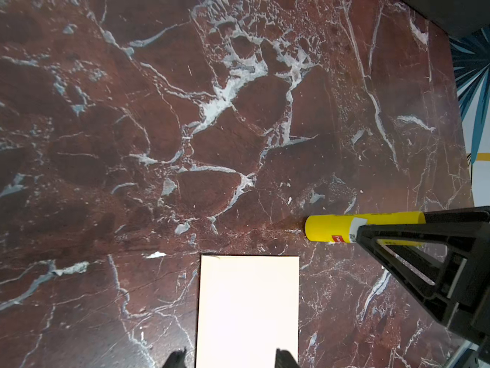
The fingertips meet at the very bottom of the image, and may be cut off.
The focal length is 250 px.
**Can you tell me the distance from the gripper's fingers to the yellow glue stick @ [326, 228], in centimeters?**
Roughly 17.9 cm

**Give the lateral move that would center the gripper on the pale envelope @ [247, 308]. Measure in centimeters.**
Right 1.7 cm

**Give me the depth of the pale envelope @ [247, 308]. Measure in centimeters.**
Roughly 22.1 cm

